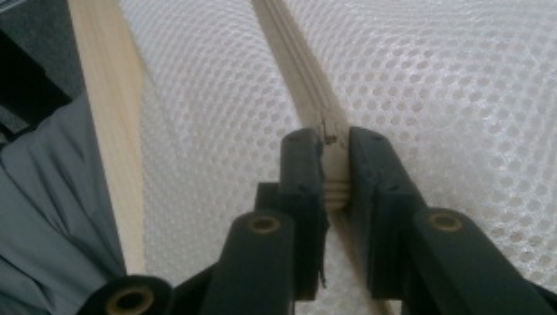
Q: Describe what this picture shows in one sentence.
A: A dark two-fingered gripper holds a beige zipper-like strip running across white mesh-like material on a light wooden surface, with grey fabric at the left.
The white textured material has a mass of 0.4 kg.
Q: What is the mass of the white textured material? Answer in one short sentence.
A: Its mass is 0.4 kg.
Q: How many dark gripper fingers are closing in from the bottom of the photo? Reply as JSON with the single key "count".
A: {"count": 2}
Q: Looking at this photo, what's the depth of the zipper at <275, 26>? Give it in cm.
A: 15.8
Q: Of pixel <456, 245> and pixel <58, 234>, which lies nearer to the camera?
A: pixel <456, 245>
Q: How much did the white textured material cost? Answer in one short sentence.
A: I can't tell its price from the photo.
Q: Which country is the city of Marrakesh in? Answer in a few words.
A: Morocco
